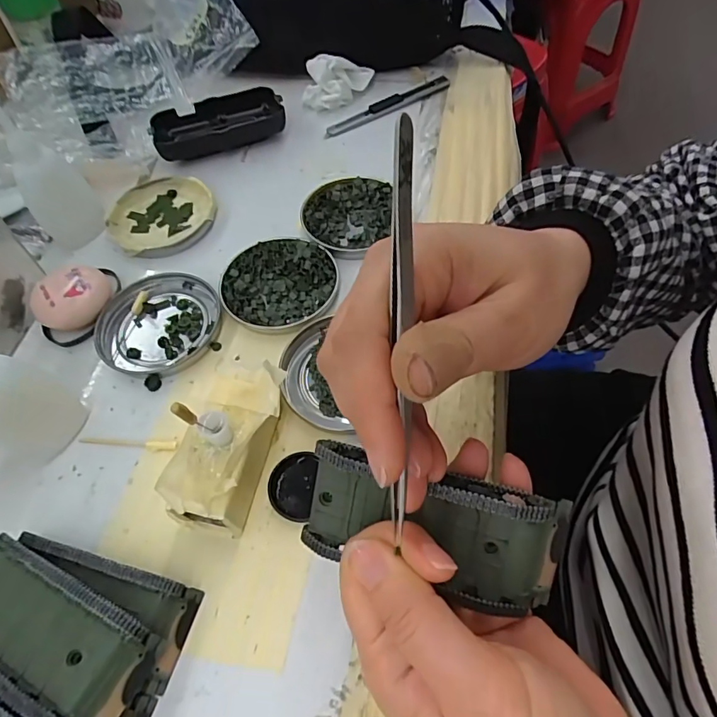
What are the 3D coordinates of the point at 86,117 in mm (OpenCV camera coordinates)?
(-236, -209, 414)

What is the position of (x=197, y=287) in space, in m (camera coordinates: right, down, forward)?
(-0.112, -0.049, 0.333)

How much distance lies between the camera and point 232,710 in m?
0.207

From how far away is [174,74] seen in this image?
45.6 cm

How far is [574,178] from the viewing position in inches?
8.83

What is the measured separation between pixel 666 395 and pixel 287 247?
0.245 meters

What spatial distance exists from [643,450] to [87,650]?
0.271 metres

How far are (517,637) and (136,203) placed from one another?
391 mm

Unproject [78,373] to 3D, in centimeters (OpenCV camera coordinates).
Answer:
(-17.8, 1.0, 30.4)

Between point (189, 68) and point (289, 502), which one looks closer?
point (289, 502)

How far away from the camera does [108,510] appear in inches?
10.08

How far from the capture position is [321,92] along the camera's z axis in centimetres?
43.6

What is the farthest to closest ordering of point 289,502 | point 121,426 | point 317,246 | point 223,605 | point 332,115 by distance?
point 332,115 → point 317,246 → point 121,426 → point 289,502 → point 223,605

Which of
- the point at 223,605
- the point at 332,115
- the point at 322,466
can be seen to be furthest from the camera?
the point at 332,115

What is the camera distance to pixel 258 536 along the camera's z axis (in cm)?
24.4

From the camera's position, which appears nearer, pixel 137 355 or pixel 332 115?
pixel 137 355

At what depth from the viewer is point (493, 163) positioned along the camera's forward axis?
0.388 metres

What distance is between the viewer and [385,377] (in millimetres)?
139

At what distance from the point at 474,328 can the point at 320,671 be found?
170 mm

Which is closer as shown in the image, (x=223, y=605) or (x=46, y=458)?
(x=223, y=605)

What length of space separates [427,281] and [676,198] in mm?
234

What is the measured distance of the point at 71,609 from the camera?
207 millimetres

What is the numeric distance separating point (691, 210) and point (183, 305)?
32.3cm
